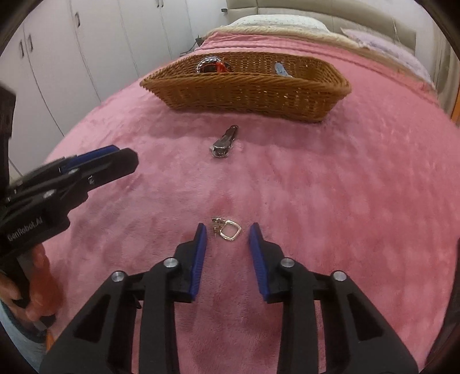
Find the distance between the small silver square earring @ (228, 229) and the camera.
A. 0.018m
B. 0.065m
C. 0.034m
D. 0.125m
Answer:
D
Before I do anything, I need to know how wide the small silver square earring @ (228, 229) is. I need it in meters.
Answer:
0.014m.
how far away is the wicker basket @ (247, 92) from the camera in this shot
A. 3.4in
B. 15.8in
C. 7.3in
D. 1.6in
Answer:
C
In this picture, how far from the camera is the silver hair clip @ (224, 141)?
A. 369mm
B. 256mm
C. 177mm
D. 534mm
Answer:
C
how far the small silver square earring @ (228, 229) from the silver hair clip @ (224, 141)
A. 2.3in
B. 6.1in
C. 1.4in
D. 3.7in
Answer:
D
